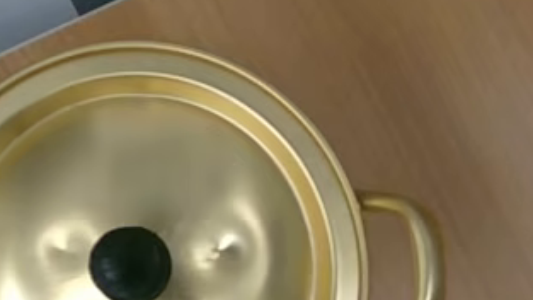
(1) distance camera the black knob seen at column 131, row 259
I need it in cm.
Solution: 23cm
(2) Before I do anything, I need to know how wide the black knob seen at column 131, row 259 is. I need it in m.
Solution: 0.03m
